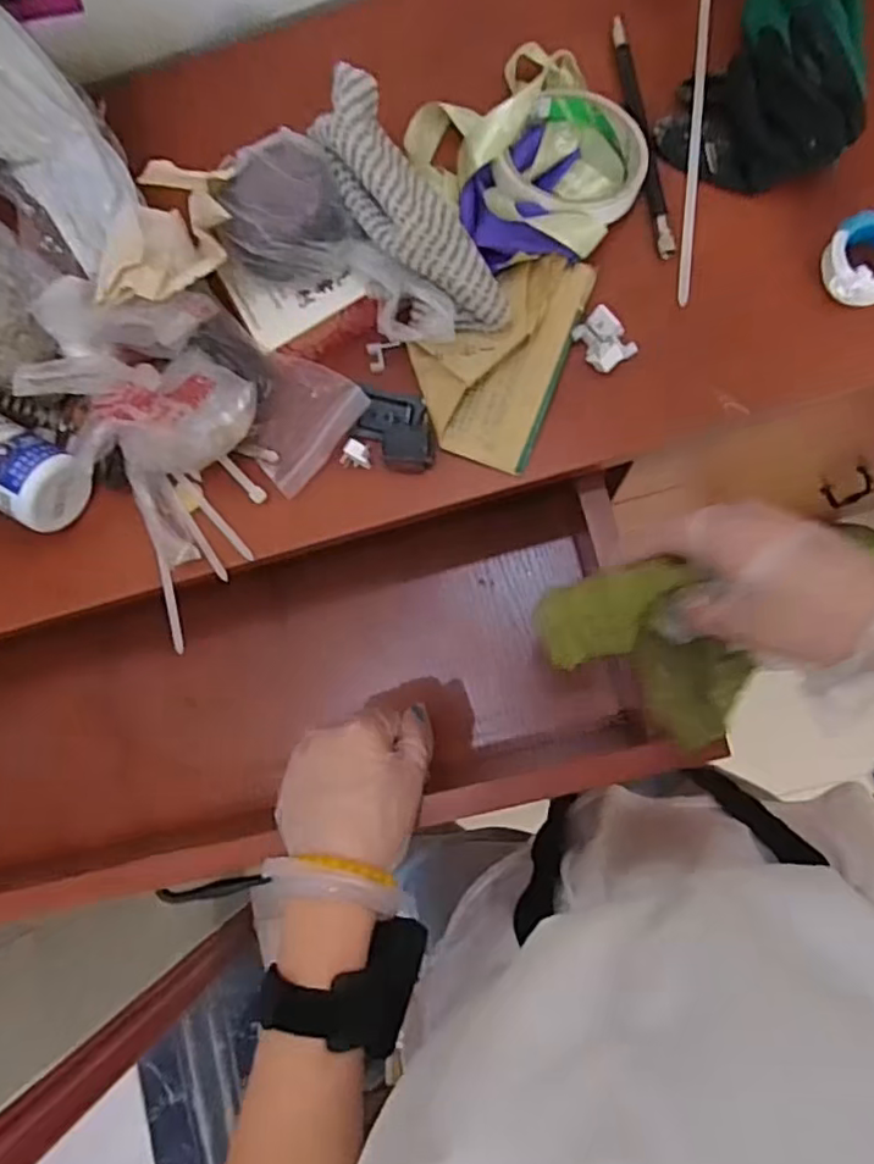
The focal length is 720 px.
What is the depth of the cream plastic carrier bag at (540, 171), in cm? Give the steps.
Edges: (454, 104), (571, 260)
Physical size ≈ 11.6 cm
Size in the image = sqrt((571 - 454)^2 + (260 - 104)^2) = 195 px
Depth = focal length * physical size / size in the image = 720 * 11.6 / 195 = 42.8 cm
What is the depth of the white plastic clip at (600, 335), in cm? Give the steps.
Edges: (591, 310), (627, 362)
Physical size ≈ 3.7 cm
Size in the image = sqrt((627 - 591)^2 + (362 - 310)^2) = 63 px
Depth = focal length * physical size / size in the image = 720 * 3.7 / 63 = 42.3 cm
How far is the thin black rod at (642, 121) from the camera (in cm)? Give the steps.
Edges: (615, 15), (669, 259)
Physical size ≈ 15.2 cm
Size in the image = sqrt((669 - 615)^2 + (259 - 15)^2) = 250 px
Depth = focal length * physical size / size in the image = 720 * 15.2 / 250 = 43.8 cm
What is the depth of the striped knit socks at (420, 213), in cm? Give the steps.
Edges: (332, 74), (497, 329)
Physical size ≈ 16.3 cm
Size in the image = sqrt((497 - 332)^2 + (329 - 74)^2) = 304 px
Depth = focal length * physical size / size in the image = 720 * 16.3 / 304 = 38.6 cm
